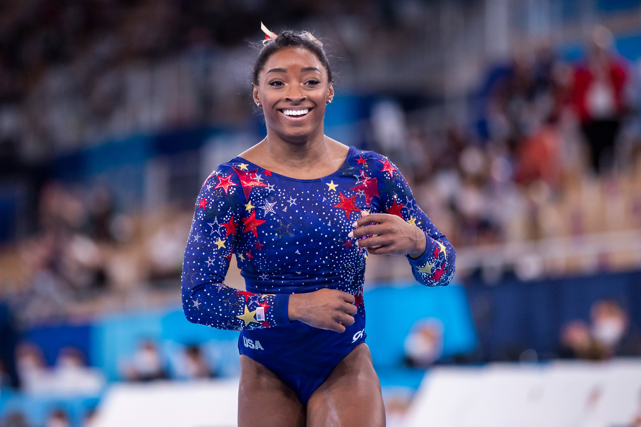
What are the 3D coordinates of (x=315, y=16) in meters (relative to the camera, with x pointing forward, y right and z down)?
(28.92, -0.10, -3.76)

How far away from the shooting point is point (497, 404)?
12.2 m

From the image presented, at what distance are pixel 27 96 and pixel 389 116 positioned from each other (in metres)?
14.3

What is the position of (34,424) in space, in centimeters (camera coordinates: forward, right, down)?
(1864, -352, 260)

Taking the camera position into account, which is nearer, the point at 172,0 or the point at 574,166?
the point at 574,166

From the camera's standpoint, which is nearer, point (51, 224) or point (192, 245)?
point (192, 245)

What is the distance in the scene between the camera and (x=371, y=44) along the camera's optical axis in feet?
93.8

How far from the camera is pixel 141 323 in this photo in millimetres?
18719

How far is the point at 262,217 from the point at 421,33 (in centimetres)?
2202

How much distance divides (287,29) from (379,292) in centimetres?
932

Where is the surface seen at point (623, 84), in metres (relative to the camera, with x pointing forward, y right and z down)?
(15.61, 3.12, -1.32)

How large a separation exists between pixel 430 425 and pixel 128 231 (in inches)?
675

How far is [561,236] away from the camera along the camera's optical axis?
54.0ft

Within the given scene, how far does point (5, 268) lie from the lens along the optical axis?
33844 mm

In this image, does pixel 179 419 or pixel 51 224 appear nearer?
pixel 179 419

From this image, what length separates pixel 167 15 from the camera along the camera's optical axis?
31.2 meters

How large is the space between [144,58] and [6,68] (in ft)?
18.5

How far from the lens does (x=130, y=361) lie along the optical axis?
1878 centimetres

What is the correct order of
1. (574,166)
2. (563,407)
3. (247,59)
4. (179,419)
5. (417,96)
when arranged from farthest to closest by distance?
(417,96) → (247,59) → (574,166) → (179,419) → (563,407)

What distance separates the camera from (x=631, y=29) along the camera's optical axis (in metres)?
21.5

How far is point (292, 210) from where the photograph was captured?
5453 mm

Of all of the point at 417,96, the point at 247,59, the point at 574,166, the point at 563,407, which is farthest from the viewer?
the point at 417,96

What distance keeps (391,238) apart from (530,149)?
38.6 feet
